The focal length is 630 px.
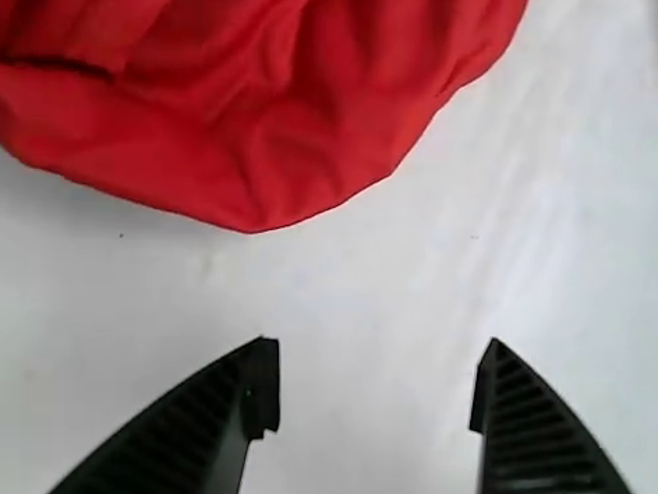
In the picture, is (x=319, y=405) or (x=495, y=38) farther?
(x=319, y=405)

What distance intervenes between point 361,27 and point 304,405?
0.126 metres

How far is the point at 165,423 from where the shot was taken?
0.102 meters

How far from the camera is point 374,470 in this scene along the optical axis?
22.4 cm

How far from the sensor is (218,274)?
21.6 centimetres

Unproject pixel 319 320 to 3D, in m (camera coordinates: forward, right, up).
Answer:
(0.216, -0.003, -0.025)

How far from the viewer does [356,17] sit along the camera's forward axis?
0.602ft

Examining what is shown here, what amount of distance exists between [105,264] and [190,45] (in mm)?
81

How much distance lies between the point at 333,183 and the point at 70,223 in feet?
0.326

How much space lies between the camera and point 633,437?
214mm

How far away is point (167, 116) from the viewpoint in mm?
195

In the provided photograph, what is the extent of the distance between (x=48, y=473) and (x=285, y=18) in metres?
0.188

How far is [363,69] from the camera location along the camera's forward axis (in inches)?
7.02

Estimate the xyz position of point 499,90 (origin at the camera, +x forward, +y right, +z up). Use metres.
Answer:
(0.198, 0.052, 0.048)

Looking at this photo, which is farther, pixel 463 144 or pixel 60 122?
pixel 463 144

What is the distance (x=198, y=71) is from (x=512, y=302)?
4.92 inches

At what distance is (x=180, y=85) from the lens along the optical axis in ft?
0.657

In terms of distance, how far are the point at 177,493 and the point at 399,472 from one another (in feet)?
0.489

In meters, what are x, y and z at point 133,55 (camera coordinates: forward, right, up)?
(0.193, -0.060, 0.059)

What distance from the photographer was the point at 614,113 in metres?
0.196

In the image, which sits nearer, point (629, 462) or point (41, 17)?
point (41, 17)
